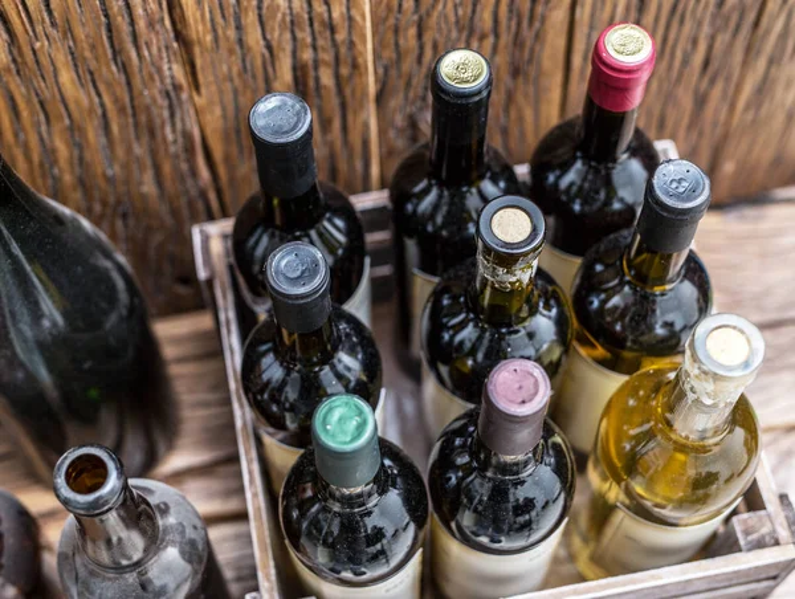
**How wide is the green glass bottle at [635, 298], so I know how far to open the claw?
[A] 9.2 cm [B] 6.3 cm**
B

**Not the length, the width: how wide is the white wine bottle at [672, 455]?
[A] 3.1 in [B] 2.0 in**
A

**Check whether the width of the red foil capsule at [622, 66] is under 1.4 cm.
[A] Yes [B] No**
B

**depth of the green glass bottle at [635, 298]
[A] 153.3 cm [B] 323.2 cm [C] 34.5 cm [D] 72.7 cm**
D

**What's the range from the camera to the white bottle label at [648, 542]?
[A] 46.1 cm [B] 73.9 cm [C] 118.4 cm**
B

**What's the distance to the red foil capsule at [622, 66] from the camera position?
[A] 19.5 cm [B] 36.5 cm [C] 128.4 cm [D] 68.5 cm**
D

